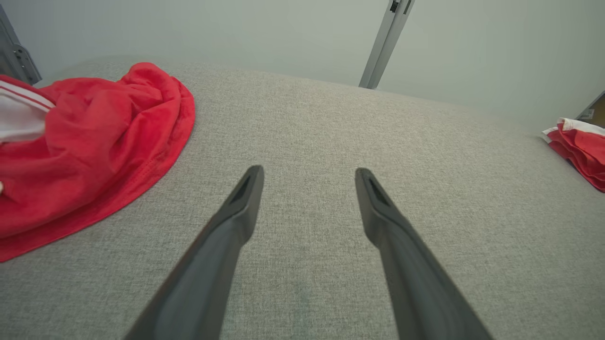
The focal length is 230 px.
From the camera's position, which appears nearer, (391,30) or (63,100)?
(63,100)

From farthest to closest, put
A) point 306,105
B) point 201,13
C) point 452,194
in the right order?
1. point 201,13
2. point 306,105
3. point 452,194

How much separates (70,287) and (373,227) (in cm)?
17.4

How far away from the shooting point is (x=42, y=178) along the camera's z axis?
0.435ft

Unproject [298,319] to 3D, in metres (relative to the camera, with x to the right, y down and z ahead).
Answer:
(-0.002, 0.097, 0.141)

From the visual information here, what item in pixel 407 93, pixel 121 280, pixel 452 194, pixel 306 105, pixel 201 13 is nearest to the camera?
pixel 121 280

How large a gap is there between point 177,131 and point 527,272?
339mm

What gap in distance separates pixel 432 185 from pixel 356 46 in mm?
508

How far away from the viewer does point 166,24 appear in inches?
20.13

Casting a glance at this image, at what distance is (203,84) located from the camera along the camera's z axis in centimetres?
29.9

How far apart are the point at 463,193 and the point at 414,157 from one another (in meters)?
0.06

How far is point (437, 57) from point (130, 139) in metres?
0.79

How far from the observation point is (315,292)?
0.502 ft

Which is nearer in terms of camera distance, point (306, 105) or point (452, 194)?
point (452, 194)

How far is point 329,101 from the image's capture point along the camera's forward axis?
0.33 metres

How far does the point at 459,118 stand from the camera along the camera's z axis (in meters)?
0.39

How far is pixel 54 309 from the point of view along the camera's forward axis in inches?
4.69

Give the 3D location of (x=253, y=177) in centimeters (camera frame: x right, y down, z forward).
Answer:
(-2.1, 0.6, 10.0)

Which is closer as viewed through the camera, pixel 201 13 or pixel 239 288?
pixel 239 288

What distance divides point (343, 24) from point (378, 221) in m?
0.62

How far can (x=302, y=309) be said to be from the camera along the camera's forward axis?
0.475ft

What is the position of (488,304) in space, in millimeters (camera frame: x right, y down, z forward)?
(143, 108, 168)

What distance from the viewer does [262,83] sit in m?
0.34
